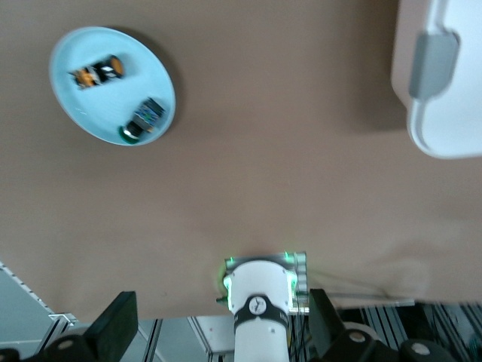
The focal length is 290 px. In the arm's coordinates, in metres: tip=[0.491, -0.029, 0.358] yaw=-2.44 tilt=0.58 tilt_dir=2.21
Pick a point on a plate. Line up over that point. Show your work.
Plate: at (101, 108)
Going straight down, the gripper lands at: (244, 78)
Error right in the image ≈ -0.242 m
Error up in the image ≈ -0.047 m
Image right, in the arm's axes = (cos(yaw), sin(yaw)) = (cos(-2.44), sin(-2.44)) = (-0.764, -0.645)
Image up, in the arm's axes = (-sin(yaw), cos(yaw)) = (0.645, -0.764)
Move = error right × image right + error up × image up = -0.242 × (-0.764, -0.645) + (-0.047) × (0.645, -0.764) = (0.155, 0.192) m
New position = tip + move = (0.491, -0.029) + (0.155, 0.192) = (0.646, 0.163) m
Distance to move = √(0.155² + 0.192²) = 0.247 m
Lined up to begin with (within 0.02 m)? 0.247 ≥ 0.02, so no
